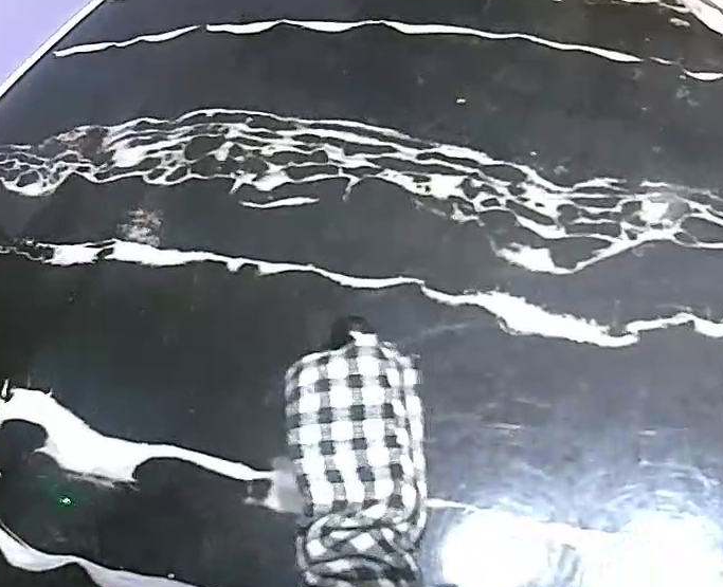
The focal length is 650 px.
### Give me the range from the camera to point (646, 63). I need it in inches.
Around 7.4in

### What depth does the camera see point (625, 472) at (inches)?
Around 5.1in

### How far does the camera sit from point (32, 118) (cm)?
Around 22.3cm

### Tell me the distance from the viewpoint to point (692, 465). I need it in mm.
Around 127mm

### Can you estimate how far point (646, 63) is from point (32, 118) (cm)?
Around 21.7cm

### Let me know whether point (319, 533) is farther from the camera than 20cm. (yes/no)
No

